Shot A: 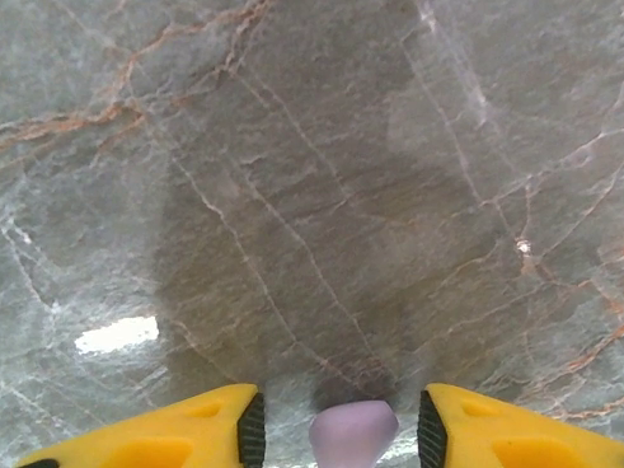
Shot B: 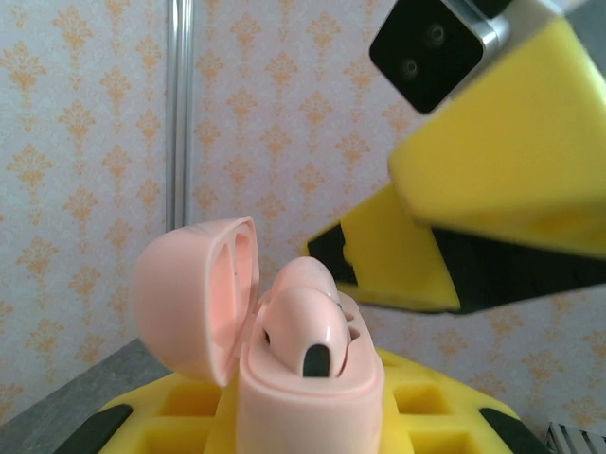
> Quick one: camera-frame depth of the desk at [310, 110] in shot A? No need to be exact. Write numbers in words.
Eight centimetres
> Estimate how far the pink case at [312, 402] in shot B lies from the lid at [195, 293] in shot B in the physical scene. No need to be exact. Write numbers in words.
Two centimetres
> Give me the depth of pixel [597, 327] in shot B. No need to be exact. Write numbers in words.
Fifty-six centimetres
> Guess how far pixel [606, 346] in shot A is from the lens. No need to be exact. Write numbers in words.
Nine centimetres
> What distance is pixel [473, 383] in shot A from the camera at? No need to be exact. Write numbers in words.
Nine centimetres
